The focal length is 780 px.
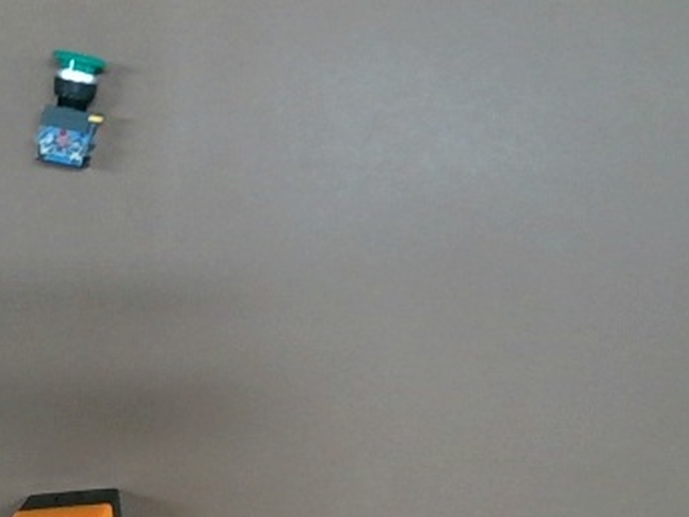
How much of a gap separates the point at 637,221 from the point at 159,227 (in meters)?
0.36

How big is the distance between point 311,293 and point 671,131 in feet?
0.96

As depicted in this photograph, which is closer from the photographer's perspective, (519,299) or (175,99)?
(175,99)

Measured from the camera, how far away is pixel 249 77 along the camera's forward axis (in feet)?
1.84

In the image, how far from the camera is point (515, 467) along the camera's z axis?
0.61 meters

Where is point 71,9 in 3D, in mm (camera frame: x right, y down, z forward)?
(-197, -179, 546)

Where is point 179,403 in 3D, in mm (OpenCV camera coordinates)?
(-126, 111, 580)

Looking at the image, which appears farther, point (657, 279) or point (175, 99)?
point (657, 279)

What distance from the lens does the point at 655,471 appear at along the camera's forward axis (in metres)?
0.62

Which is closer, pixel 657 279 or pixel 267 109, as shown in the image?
pixel 267 109

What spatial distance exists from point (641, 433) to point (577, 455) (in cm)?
5.2

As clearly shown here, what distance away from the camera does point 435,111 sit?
0.58 meters

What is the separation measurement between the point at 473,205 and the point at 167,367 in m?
0.26

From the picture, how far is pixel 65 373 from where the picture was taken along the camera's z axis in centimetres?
57.0

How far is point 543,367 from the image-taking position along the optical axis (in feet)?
1.98

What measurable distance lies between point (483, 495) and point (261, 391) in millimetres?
192

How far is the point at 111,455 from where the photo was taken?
22.80 inches

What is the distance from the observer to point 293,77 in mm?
565

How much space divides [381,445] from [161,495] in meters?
0.17

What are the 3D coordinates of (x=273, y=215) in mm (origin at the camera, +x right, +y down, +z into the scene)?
(-53, -32, 574)

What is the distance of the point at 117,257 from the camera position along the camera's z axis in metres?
0.57
